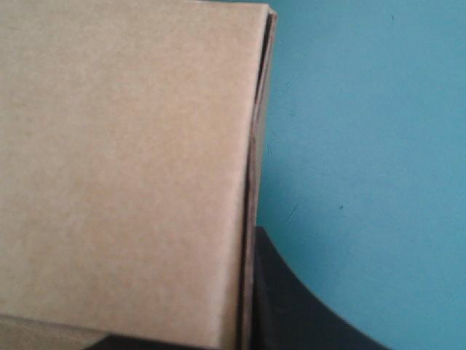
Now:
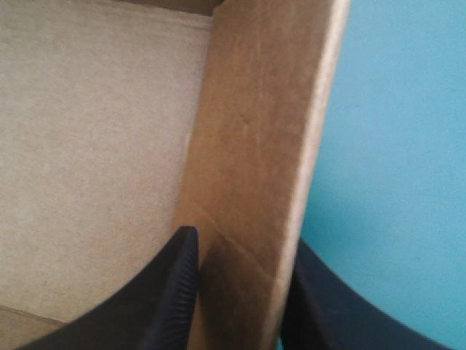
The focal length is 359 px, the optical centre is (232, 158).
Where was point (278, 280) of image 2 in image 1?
moved
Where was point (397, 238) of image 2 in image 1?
[376, 157]
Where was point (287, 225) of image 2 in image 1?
moved
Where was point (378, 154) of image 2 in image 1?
[369, 109]
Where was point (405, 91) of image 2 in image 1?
[387, 75]
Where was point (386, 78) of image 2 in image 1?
[377, 67]
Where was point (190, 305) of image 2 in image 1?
on the gripper
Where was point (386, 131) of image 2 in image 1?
[375, 96]
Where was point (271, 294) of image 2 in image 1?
moved
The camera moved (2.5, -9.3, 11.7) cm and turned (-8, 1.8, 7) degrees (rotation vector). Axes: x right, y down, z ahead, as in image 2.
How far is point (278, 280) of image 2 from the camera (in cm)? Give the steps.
In image 1: it moved, so can't triangulate
Depth ≈ 8.6 cm
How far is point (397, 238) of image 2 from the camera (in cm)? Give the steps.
In image 1: (376, 157)
Lens distortion: small
With the camera's turn undone = (376, 157) rotated by (8, -1.8, -7) degrees = (361, 90)
Parallax in y = 90 - 238 = -148 px
Pixels from centre = 90 - 158 = -68 px
Depth = (focal length · move down - pixels from centre · move ahead) / parallax = (359 · (-9.3) - (-68) · 11.7) / (-148) = (-3338.7 - (-795.6)) / (-148) = -2543.1 / (-148) = 17.2 cm
